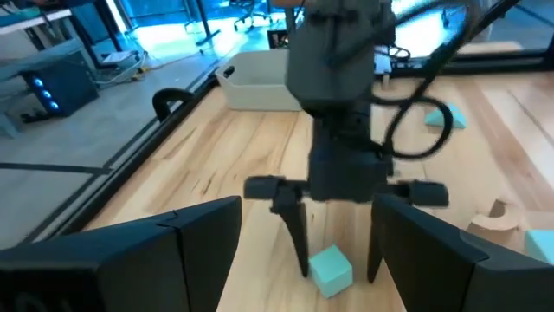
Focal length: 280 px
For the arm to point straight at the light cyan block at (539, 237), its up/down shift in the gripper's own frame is 10.5 centimeters down.
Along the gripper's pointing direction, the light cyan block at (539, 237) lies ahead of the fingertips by 12.7 centimeters.
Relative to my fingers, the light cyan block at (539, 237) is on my right.
